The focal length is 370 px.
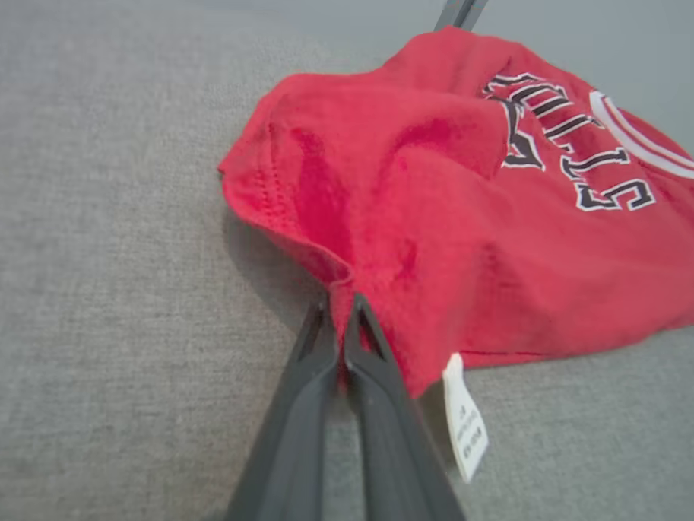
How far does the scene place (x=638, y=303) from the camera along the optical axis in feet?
0.56

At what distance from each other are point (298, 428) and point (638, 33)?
35.70 inches

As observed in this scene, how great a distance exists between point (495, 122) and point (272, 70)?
133 millimetres

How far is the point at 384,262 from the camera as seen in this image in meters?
0.12

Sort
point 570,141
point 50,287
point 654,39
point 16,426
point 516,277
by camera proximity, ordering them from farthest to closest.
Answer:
point 654,39
point 570,141
point 516,277
point 50,287
point 16,426

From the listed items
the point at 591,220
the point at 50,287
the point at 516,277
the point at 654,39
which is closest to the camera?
the point at 50,287

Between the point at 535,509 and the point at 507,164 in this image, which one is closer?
the point at 535,509

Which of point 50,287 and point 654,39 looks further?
point 654,39

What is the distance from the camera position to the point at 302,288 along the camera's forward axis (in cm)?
13.4

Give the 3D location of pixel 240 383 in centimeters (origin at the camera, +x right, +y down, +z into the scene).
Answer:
(-3.1, 3.6, 10.9)

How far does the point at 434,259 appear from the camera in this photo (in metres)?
0.11

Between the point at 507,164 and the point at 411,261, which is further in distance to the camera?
the point at 507,164

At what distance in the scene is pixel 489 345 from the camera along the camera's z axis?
13.5cm

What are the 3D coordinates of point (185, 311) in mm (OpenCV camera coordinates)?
(-51, 16, 117)

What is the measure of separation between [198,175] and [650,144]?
0.34 m

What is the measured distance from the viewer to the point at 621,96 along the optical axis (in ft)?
2.46

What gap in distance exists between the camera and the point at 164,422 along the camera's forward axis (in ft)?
0.32

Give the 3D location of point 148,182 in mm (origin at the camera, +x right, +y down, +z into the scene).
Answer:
(-75, -30, 142)

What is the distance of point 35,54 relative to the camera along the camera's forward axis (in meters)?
0.17

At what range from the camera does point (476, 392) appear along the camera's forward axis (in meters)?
0.13

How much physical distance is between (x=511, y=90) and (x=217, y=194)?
0.24 metres

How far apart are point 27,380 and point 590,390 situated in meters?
0.19

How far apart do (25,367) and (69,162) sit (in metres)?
0.08
